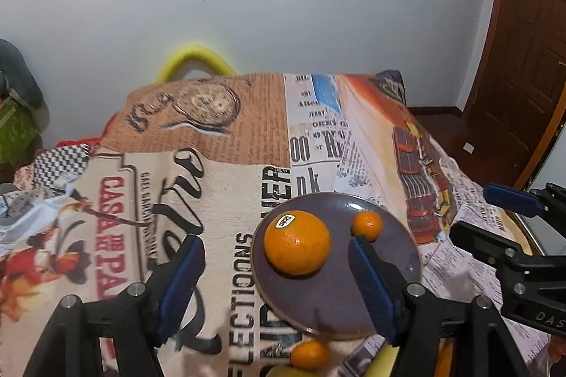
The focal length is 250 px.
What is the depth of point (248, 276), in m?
0.249
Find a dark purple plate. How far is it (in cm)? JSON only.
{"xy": [340, 295], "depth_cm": 23.4}
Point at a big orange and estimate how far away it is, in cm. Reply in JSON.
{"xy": [298, 242], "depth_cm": 22.7}
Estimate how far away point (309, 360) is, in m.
0.169
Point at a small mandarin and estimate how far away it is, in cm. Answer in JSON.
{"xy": [367, 225], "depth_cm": 28.0}
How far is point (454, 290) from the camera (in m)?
0.229
